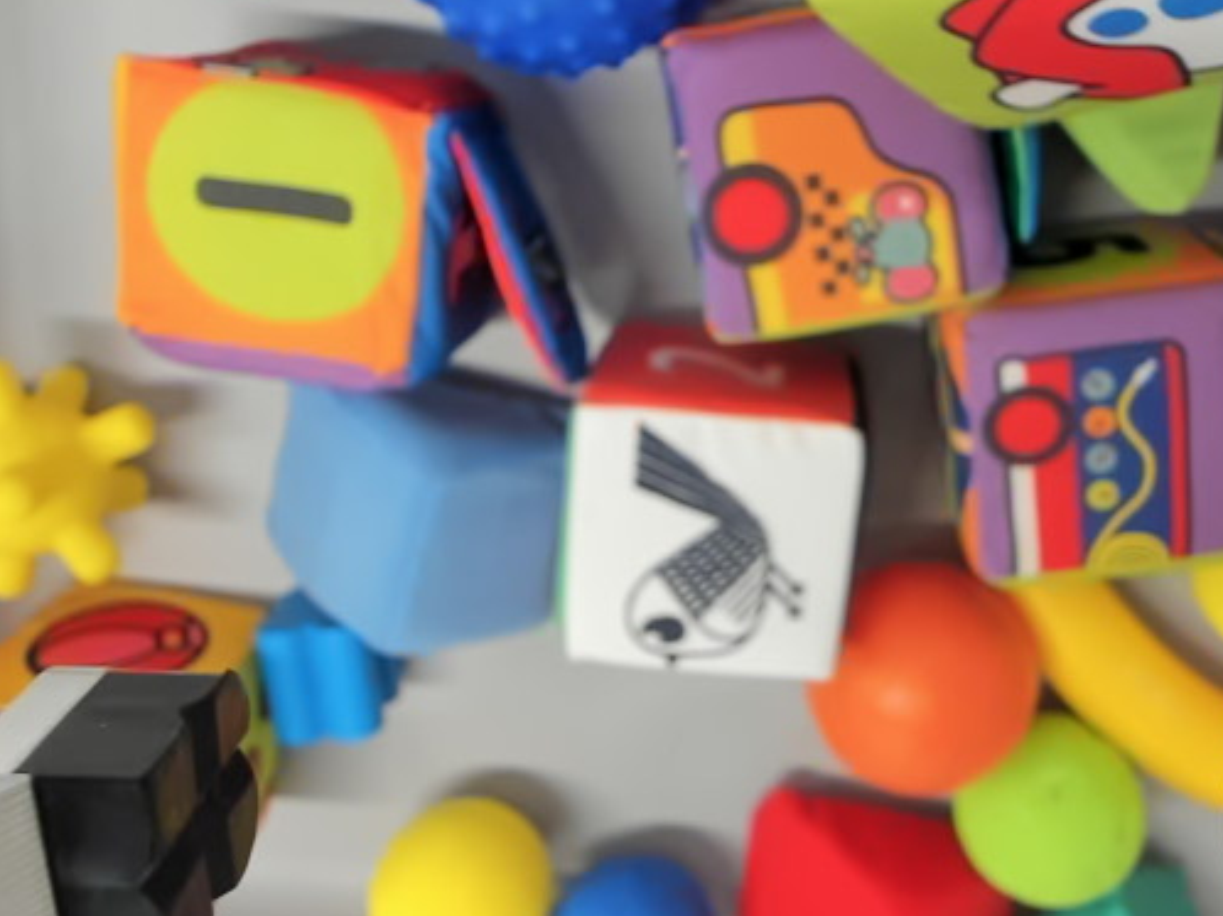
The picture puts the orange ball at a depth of 0.371 metres.
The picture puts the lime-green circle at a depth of 0.320 metres.
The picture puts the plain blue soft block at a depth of 0.371 metres.
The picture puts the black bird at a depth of 0.341 metres.
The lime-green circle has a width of 0.064 metres.
